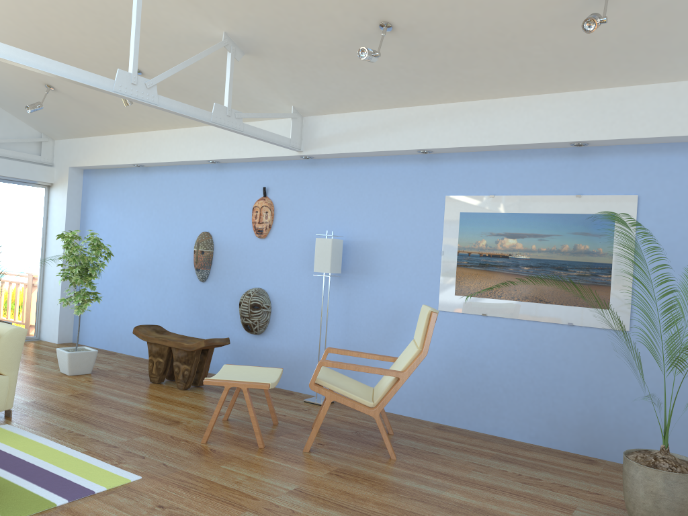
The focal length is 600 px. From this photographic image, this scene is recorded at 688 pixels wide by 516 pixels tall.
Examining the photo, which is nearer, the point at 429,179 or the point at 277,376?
the point at 277,376

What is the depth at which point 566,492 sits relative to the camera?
348 centimetres

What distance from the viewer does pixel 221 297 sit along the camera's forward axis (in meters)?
6.18

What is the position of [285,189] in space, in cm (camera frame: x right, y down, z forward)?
(-56, -66, 578)

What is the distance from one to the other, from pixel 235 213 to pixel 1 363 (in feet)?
8.64

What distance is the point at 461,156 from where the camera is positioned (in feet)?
15.8

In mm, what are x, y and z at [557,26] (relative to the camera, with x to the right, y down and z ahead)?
(1308, -1415, 3643)

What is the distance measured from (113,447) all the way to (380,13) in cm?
329

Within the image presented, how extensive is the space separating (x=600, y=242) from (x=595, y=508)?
1.81 m

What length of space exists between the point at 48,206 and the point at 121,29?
3.57 meters

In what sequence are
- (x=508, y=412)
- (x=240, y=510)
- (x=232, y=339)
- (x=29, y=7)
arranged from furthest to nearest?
(x=232, y=339) → (x=29, y=7) → (x=508, y=412) → (x=240, y=510)

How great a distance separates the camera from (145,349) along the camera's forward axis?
680cm

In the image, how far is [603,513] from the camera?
321 centimetres

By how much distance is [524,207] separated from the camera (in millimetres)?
4506

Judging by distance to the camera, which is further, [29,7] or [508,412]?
[29,7]

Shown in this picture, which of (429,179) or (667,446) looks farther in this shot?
(429,179)

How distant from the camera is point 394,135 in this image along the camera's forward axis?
4.92m

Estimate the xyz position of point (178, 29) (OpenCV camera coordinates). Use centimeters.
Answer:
(-130, -180, 468)

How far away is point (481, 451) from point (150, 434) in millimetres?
2292

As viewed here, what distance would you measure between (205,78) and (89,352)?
9.28 ft

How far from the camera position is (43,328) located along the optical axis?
24.8ft

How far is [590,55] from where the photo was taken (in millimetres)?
3799

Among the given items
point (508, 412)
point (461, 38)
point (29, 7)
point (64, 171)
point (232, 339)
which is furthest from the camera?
point (64, 171)
